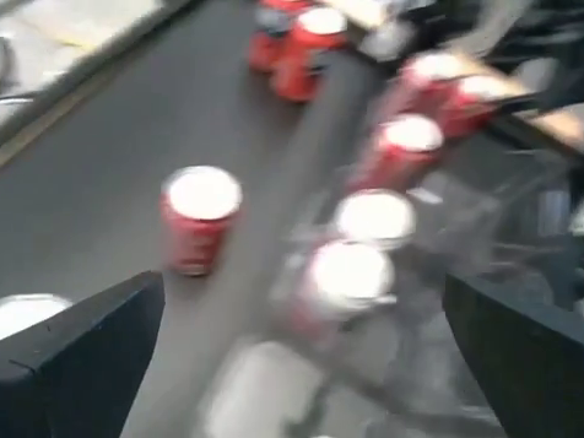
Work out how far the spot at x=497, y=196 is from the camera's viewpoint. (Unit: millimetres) about 630 mm
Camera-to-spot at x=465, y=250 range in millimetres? about 560 mm
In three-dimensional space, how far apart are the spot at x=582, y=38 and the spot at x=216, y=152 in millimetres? about 416 mm
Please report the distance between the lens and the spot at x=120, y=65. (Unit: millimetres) about 545 mm
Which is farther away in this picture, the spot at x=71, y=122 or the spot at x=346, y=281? the spot at x=71, y=122
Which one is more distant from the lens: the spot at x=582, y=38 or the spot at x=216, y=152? the spot at x=216, y=152
